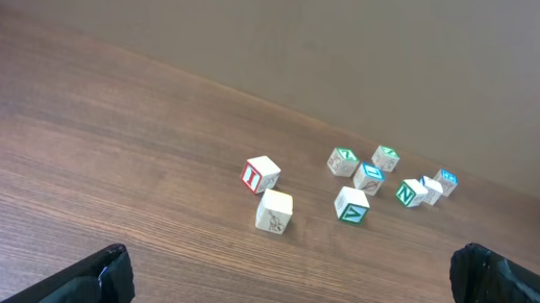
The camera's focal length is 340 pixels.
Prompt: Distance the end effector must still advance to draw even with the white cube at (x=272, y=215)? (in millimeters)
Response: 200 mm

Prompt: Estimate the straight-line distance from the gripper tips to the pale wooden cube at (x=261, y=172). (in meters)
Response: 0.286 m

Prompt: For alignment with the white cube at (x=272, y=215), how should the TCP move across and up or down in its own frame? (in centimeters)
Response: Left 2.5 cm; down 14.1 cm

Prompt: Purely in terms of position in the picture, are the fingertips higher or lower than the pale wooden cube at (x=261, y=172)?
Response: Lower

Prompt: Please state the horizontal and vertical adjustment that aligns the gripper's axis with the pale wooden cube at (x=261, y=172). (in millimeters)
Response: Left 41 mm; down 124 mm

